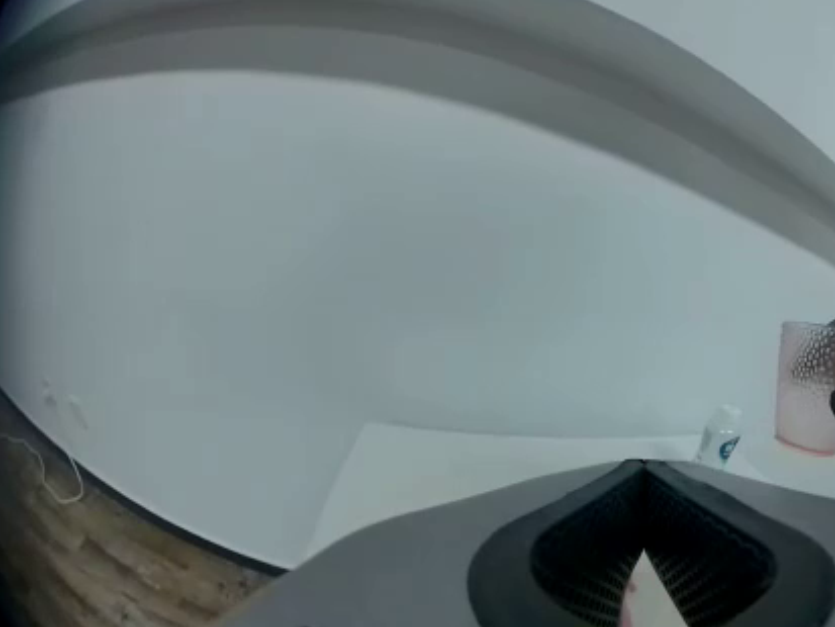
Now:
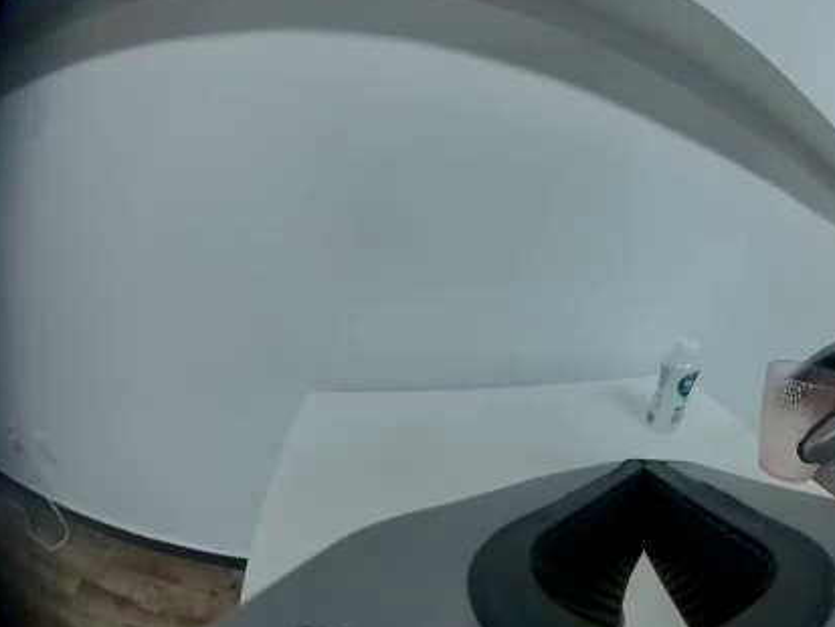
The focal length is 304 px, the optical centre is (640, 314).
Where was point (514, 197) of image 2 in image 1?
[570, 258]
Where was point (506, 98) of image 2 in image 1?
[568, 165]
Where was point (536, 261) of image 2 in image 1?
[586, 320]
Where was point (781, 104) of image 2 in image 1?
[821, 174]
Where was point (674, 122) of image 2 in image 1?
[721, 192]
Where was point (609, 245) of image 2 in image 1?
[655, 308]
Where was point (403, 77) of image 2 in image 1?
[473, 138]
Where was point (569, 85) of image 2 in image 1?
[626, 156]
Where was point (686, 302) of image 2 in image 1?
[725, 365]
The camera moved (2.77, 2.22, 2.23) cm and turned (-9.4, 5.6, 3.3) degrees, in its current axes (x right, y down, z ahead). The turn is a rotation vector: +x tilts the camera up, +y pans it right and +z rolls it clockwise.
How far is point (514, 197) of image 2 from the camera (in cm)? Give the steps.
In image 1: (570, 258)
Lens distortion: too large to triangulate
Estimated depth ≈ 48.3 cm
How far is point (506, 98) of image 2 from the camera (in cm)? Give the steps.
In image 1: (568, 165)
Lens distortion: too large to triangulate
Estimated depth ≈ 41.5 cm
